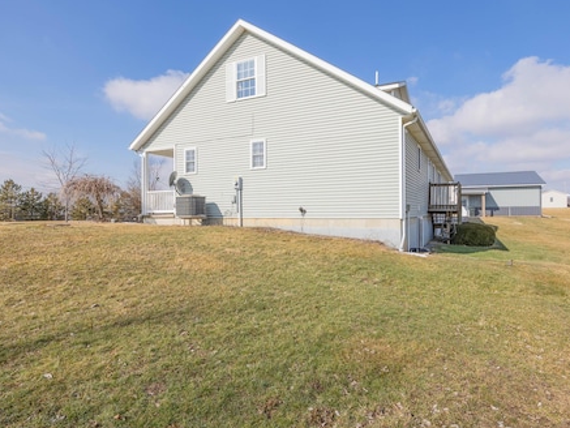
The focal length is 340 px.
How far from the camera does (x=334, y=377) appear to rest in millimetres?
3677

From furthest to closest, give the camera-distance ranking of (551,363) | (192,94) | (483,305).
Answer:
(192,94) > (483,305) > (551,363)

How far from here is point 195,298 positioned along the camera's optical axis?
5.77 metres

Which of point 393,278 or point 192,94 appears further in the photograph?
point 192,94

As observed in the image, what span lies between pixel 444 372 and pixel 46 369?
14.2ft

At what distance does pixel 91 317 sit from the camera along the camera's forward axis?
501 cm

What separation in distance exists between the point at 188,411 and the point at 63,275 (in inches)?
180

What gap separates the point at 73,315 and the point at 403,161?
9.17 meters

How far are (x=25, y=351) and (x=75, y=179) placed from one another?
65.8 ft

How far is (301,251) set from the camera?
29.4 ft

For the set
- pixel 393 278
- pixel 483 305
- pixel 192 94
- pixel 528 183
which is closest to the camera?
pixel 483 305

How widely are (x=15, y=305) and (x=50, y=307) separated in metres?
0.48

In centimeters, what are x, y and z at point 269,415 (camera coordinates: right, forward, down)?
(-12, 310, 183)

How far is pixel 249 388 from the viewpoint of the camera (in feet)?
11.4

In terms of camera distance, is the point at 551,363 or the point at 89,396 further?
the point at 551,363

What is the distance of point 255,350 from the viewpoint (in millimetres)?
4218

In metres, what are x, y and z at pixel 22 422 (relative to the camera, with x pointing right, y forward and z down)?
(-2.15, 3.07, 1.73)

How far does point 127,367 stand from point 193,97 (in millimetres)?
12730

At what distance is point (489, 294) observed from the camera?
6534mm

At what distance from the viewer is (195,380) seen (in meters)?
3.61

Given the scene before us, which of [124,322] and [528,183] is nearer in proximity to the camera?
[124,322]

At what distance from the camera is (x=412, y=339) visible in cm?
456

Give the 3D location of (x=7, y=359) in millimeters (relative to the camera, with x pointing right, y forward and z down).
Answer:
(-2960, 3987, 1564)
